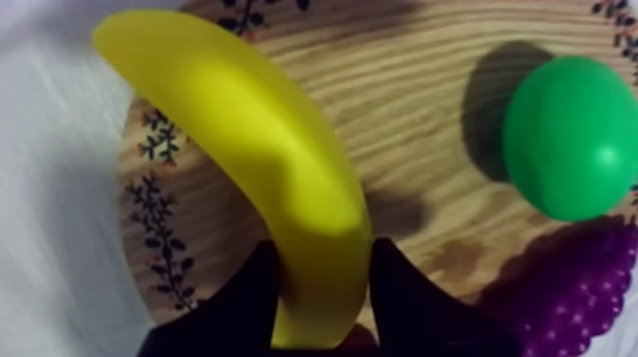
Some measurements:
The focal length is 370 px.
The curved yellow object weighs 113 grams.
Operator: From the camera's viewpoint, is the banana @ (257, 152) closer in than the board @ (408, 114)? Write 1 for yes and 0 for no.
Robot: 1
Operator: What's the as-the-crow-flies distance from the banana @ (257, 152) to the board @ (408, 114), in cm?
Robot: 7.9 cm.
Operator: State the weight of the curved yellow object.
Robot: The curved yellow object weighs 113 grams.
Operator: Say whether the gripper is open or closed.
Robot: Open, with its fingers apart
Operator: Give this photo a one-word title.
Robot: Fruit
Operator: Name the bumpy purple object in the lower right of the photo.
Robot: It looks like a bunch of grapes.
